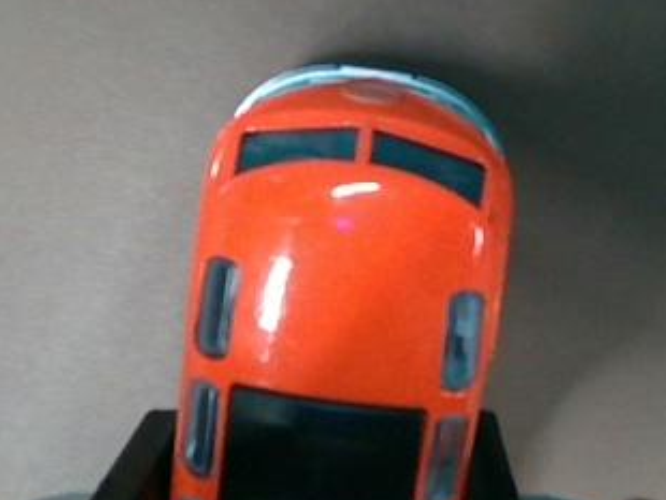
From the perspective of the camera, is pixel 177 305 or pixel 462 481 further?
pixel 177 305

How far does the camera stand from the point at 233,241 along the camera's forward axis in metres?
0.121

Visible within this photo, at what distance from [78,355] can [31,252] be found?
24 mm

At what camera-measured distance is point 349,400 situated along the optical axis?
11.9 cm

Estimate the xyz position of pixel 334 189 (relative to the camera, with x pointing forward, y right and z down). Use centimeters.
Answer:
(11.6, 0.0, -0.9)

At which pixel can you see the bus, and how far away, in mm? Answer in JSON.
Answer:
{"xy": [338, 322], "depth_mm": 118}

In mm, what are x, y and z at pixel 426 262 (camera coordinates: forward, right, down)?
(117, 13, 2)

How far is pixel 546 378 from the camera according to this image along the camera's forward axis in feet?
0.558

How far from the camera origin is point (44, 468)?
0.187 meters

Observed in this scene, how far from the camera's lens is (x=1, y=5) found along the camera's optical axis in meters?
0.164

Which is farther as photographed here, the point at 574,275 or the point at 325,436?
the point at 574,275

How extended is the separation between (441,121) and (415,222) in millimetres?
17

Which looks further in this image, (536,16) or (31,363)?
(31,363)

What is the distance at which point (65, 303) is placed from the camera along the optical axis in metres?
0.178

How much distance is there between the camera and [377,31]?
15.7 cm

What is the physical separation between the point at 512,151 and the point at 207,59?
0.063m

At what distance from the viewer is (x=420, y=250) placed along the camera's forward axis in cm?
11.7
